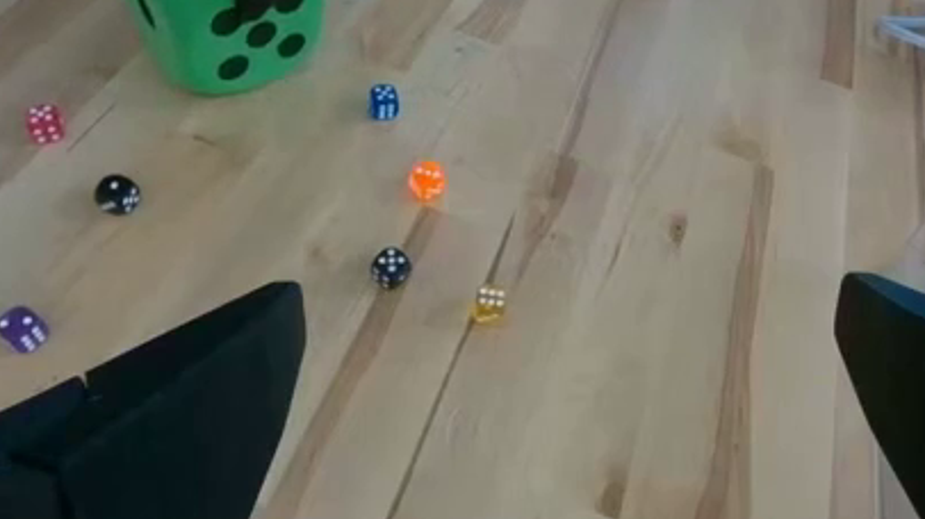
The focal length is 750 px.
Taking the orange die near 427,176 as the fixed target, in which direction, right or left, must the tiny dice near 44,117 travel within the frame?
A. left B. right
B
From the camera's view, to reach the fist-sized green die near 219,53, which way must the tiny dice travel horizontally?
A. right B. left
A
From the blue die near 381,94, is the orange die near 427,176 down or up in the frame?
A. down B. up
A
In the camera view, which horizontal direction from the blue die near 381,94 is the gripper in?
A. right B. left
A
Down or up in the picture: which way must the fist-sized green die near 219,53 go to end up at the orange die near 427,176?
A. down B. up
A
